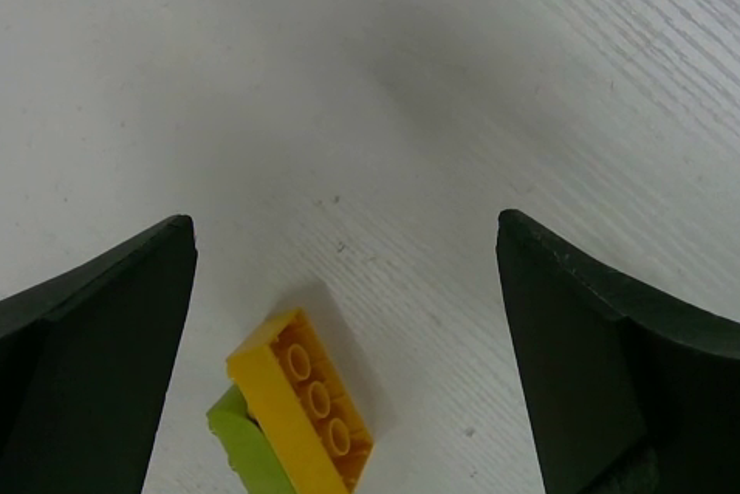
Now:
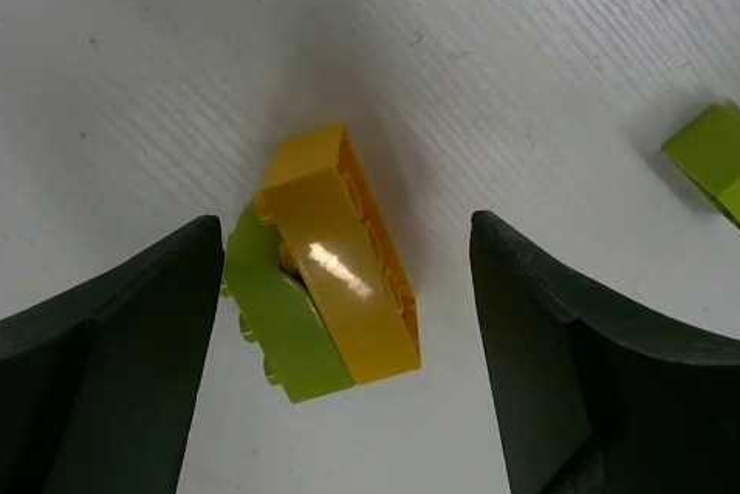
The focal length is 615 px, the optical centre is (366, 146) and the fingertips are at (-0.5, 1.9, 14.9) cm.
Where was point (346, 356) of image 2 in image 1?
[296, 487]
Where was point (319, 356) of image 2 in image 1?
[276, 485]
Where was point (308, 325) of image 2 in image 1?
[268, 461]
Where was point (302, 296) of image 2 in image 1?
[260, 437]
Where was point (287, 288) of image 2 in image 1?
[250, 431]
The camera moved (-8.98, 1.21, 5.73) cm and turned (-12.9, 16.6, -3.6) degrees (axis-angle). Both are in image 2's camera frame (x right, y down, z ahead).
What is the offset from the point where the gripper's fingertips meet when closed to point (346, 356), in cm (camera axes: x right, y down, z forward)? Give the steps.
Same point in image 1: (296, 487)
Lens distortion: small
Corrected for the turn = (296, 487) rotated by (12.9, -16.6, 3.6) degrees = (102, 332)
Shift in x = 102 − 346 = -244 px
Pixels from centre = 102 − 366 = -264 px
Depth = (focal length × move right − pixels from centre × move ahead) / shift = (615 × (-8.98) − (-264) × 5.73) / (-244) = (-5522.7 − (-1512.72)) / (-244) = -4009.98 / (-244) = 16.4 cm
Right of the camera = (x − centre x) × depth / focal length = (346 − 366) × 16.4 / 615 = -0.5 cm
Down from the camera = (y − centre y) × depth / focal length = (356 − 146) × 16.4 / 615 = 5.6 cm
Offset = (right, down, depth) − fingertips = (-0.5, 5.6, 16.4) − (-0.5, 1.9, 14.9) = (0.0, 3.7, 1.5) cm
Would closing now pinch that exact spot? no
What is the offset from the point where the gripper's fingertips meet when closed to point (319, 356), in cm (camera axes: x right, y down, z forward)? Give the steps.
Same point in image 1: (276, 485)
Lens distortion: small
Corrected for the turn = (276, 485) rotated by (12.9, -16.6, 3.6) degrees = (80, 331)
Shift in x = 80 − 319 = -239 px
Pixels from centre = 80 − 366 = -286 px
Depth = (focal length × move right − pixels from centre × move ahead) / shift = (615 × (-8.98) − (-286) × 5.73) / (-239) = (-5522.7 − (-1638.78)) / (-239) = -3883.92 / (-239) = 16.3 cm
Right of the camera = (x − centre x) × depth / focal length = (319 − 366) × 16.3 / 615 = -1.2 cm
Down from the camera = (y − centre y) × depth / focal length = (356 − 146) × 16.3 / 615 = 5.6 cm
Offset = (right, down, depth) − fingertips = (-1.2, 5.6, 16.3) − (-0.5, 1.9, 14.9) = (-0.7, 3.7, 1.4) cm
Would closing now pinch that exact spot? no
